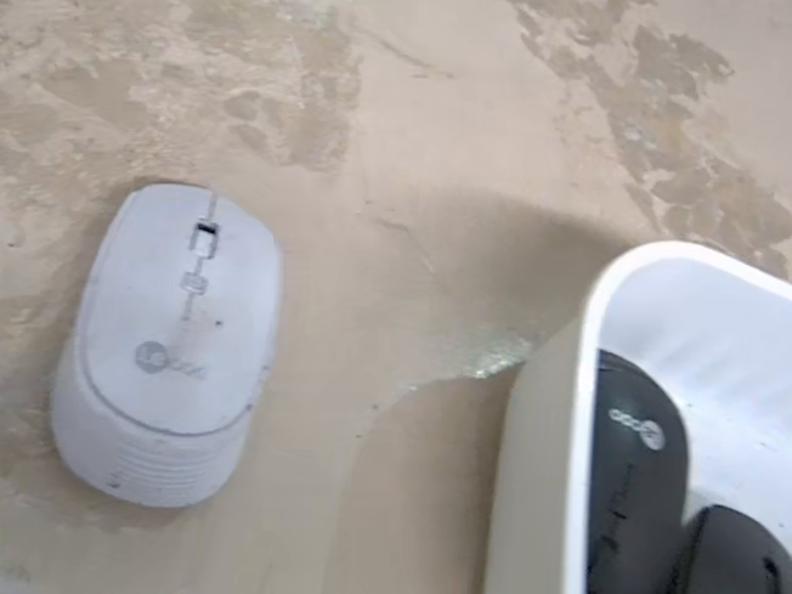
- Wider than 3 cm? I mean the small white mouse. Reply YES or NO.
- YES
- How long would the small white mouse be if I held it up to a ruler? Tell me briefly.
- 9.4 cm end to end.
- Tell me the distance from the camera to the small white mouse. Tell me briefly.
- Maybe 22.0 cm.
